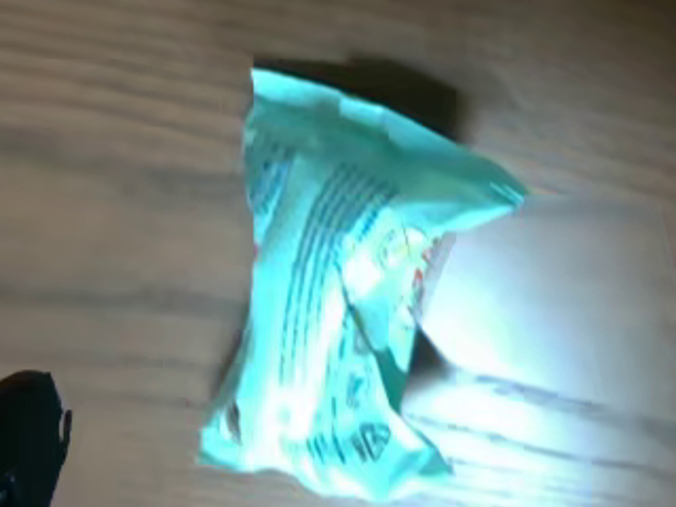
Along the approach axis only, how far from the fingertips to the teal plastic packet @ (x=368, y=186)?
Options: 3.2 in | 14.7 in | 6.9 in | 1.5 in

3.2 in

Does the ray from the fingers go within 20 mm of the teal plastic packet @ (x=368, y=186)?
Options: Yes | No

Yes

